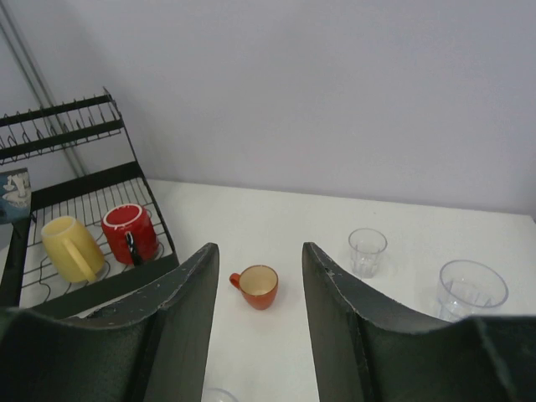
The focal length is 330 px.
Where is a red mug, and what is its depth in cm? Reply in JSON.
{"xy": [127, 226], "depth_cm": 57.9}
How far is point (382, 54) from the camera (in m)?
0.58
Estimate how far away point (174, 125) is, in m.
0.80
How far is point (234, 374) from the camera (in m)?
0.46
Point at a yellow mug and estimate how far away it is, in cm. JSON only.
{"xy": [75, 255], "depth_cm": 55.3}
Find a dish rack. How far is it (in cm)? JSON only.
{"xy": [32, 285], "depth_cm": 61.3}
